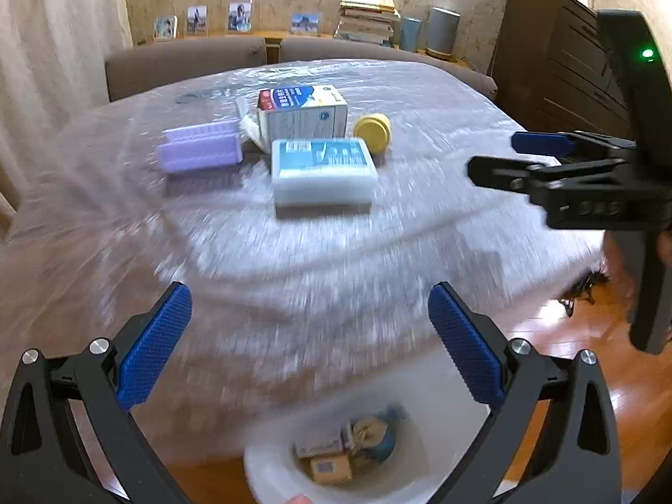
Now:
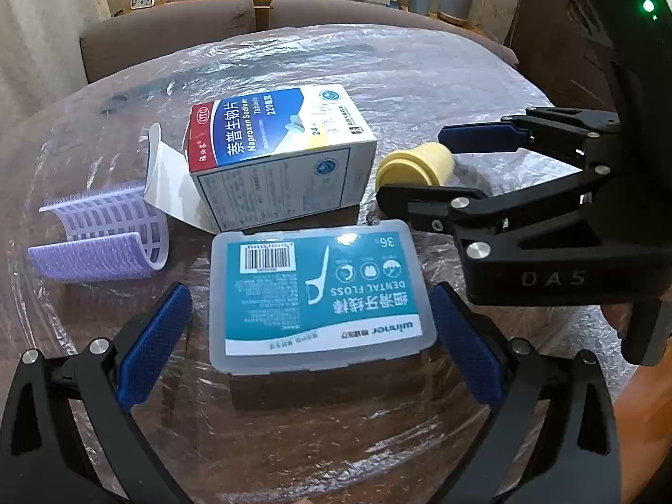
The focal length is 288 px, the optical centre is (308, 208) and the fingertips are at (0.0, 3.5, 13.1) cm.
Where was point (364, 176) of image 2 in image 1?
[343, 125]
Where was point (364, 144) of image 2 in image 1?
[341, 105]
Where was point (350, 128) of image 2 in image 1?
[335, 99]
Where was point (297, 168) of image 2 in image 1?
[311, 115]
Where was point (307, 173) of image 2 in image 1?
[316, 118]
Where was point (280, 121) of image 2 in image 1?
[303, 96]
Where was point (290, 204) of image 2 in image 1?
[308, 135]
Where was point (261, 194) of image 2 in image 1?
[294, 127]
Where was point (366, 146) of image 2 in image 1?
[342, 107]
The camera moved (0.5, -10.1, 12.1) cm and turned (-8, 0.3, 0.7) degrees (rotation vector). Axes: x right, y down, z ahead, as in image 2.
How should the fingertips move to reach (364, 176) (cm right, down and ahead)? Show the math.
Match in image 1: (343, 125)
Lens distortion: small
Corrected for the turn = (343, 125) rotated by (8, -0.3, -0.7) degrees = (342, 79)
Shift in y = 79 - 176 = -97 px
Pixels from centre = 79 - 208 = -129 px
Depth = (focal length × move down - pixels from centre × move ahead) / shift = (288 × (-10.1) - (-129) × 12.1) / (-97) = (-2908.8 - (-1560.9)) / (-97) = -1347.9 / (-97) = 13.9 cm
Right of the camera = (x - centre x) × depth / focal length = (364 - 308) × 13.9 / 288 = 2.7 cm
Down from the camera = (y - centre y) × depth / focal length = (176 - 208) × 13.9 / 288 = -1.5 cm
From the fingertips = (right, down, depth) - fingertips = (2.7, -1.5, 13.9) - (0.0, 3.5, 13.1) = (2.7, -5.0, 0.8) cm
Between the fingers? no
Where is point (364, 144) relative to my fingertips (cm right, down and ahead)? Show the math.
Match in image 1: (341, 105)
Lens distortion: too large to triangulate
Depth ≈ 11.3 cm
Right of the camera = (x - centre x) × depth / focal length = (364 - 308) × 11.3 / 288 = 2.2 cm
Down from the camera = (y - centre y) × depth / focal length = (144 - 208) × 11.3 / 288 = -2.5 cm
From the fingertips = (right, down, depth) - fingertips = (2.2, -2.5, 11.3) - (0.0, 3.5, 13.1) = (2.2, -6.0, -1.8) cm
Between the fingers? no
